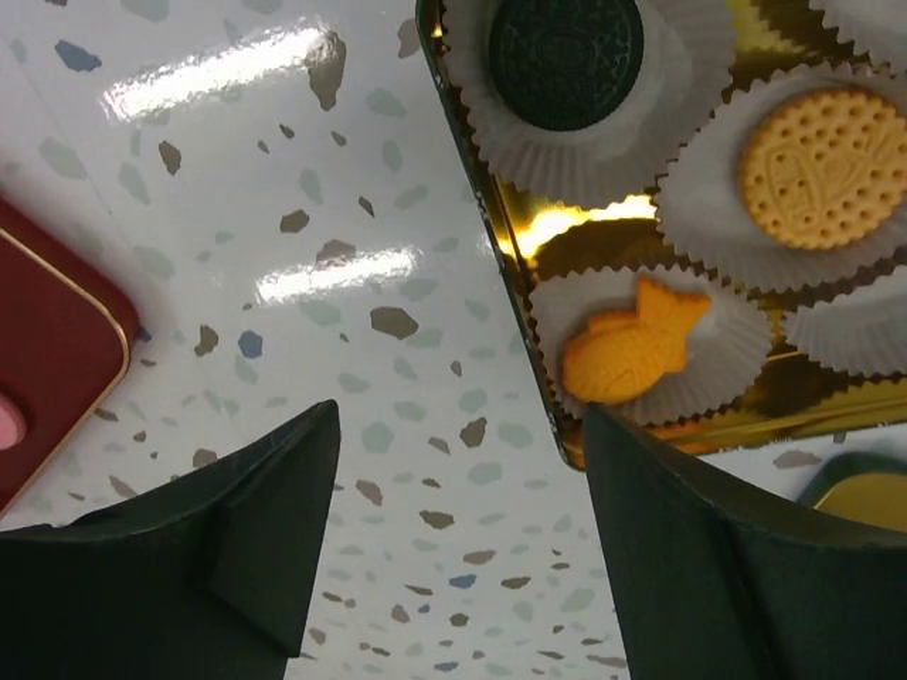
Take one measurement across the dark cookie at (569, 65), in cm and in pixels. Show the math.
True size ~ 4.5 cm
Edge pixels: (488, 65), (639, 65)
Size in the image = 639 - 488 = 151 px
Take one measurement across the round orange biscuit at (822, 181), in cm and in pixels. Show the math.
True size ~ 4.8 cm
Edge pixels: (822, 91), (822, 250)
Size in the image = 250 - 91 = 159 px
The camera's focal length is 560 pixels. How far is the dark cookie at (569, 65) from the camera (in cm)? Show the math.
Distance = focal length * true size / size in the image = 560 * 4.5 / 151 = 16.7 cm
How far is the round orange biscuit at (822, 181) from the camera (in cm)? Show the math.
Distance = focal length * true size / size in the image = 560 * 4.8 / 159 = 16.9 cm
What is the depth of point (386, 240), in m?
0.224
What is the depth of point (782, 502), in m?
0.082
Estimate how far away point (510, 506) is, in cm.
30.1
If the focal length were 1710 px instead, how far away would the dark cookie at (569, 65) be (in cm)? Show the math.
Distance = focal length * true size / size in the image = 1710 * 4.5 / 151 = 51.0 cm
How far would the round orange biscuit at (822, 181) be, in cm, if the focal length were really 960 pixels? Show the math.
Distance = focal length * true size / size in the image = 960 * 4.8 / 159 = 29.0 cm
